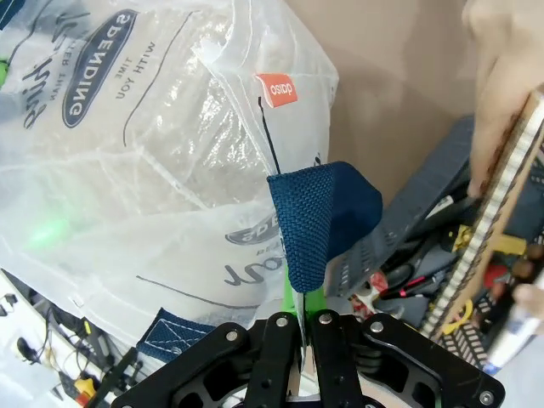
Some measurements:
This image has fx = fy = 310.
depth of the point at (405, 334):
9.0cm.
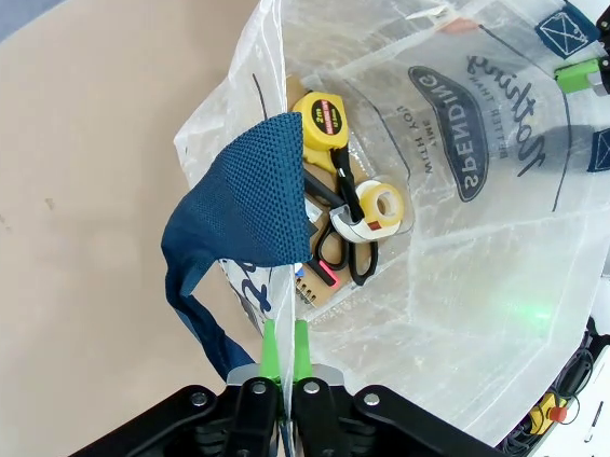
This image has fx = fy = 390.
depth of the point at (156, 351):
36.9cm.
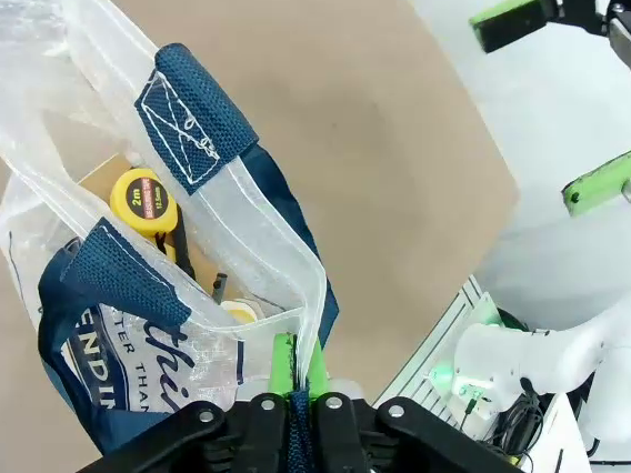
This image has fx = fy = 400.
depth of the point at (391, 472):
9.9cm.
